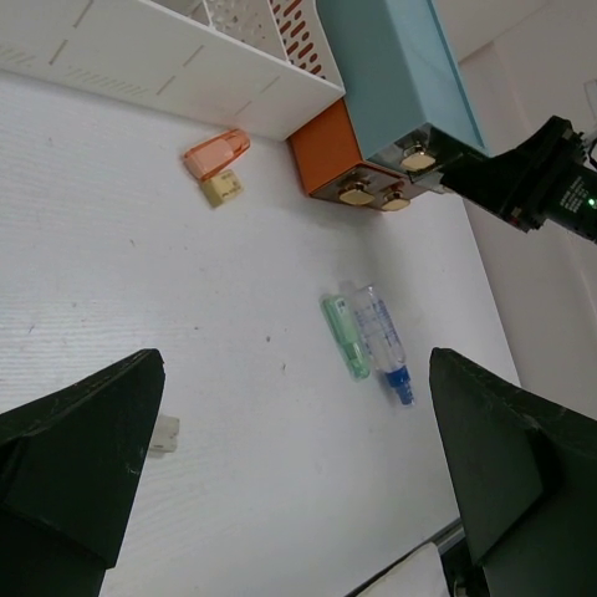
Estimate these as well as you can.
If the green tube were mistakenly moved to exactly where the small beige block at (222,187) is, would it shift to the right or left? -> Left
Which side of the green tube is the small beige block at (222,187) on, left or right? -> Left
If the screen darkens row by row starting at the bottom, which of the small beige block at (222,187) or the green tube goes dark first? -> The green tube
